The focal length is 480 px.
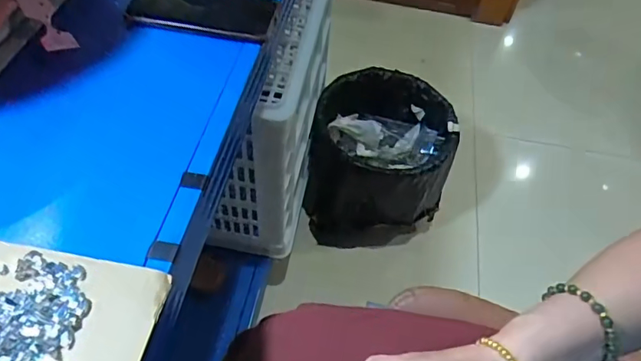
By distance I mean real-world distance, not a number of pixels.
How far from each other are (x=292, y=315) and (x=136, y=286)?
0.185 metres

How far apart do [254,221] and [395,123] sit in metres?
0.408

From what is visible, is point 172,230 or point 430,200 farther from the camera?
point 430,200

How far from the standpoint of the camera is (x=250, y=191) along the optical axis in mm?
818

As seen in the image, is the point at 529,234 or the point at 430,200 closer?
the point at 430,200

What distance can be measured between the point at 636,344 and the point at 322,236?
807mm

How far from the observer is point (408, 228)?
1.097m

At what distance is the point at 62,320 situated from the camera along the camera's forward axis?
0.337 m

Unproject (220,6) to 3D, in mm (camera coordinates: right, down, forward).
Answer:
(-124, -215, 595)

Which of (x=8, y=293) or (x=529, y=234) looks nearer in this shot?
(x=8, y=293)

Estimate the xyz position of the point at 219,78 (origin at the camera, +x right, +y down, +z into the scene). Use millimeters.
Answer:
(-118, -120, 567)

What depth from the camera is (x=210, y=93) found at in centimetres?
57.6

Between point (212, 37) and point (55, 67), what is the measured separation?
0.168 metres

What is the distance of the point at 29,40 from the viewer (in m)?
0.495

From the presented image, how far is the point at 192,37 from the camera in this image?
0.538 meters

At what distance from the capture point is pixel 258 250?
3.135 ft

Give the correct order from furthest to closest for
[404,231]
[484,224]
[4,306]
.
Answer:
[484,224] > [404,231] > [4,306]

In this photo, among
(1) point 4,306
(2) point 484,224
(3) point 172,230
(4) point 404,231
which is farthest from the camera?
(2) point 484,224

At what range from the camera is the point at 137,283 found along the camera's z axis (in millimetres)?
360

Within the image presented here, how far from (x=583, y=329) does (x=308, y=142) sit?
70.5 cm

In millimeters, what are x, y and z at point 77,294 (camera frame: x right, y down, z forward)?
(-175, 82, 350)

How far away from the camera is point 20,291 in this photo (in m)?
0.348

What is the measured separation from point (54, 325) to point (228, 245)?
618 mm
